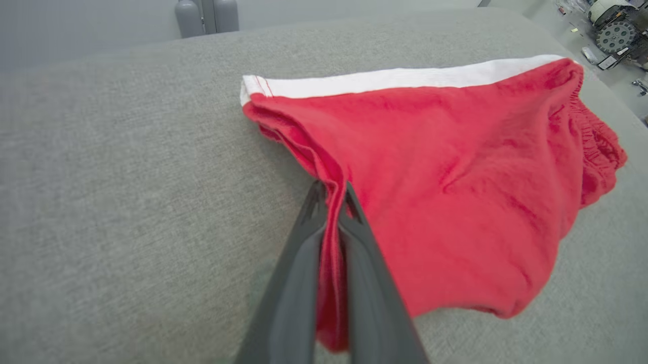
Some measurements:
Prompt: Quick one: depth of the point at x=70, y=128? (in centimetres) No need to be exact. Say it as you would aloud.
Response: Fourteen centimetres

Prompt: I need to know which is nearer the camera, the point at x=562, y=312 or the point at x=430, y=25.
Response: The point at x=562, y=312

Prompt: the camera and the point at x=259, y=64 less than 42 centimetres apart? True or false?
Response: True

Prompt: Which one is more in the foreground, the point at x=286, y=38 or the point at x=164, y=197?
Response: The point at x=164, y=197

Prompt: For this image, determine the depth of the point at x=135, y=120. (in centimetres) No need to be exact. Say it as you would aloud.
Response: Fifteen centimetres

